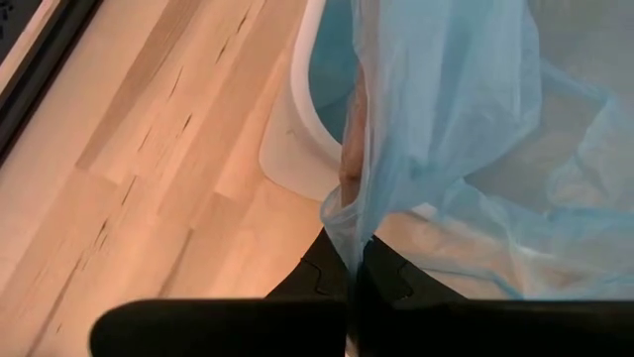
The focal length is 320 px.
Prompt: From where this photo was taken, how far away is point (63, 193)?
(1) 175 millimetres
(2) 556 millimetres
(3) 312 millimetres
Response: (3)

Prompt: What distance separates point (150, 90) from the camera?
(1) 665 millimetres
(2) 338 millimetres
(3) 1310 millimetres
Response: (2)

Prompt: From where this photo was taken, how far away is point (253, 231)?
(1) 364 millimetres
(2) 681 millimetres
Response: (1)

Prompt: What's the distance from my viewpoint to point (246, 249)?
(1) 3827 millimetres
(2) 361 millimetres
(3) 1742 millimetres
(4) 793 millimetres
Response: (2)

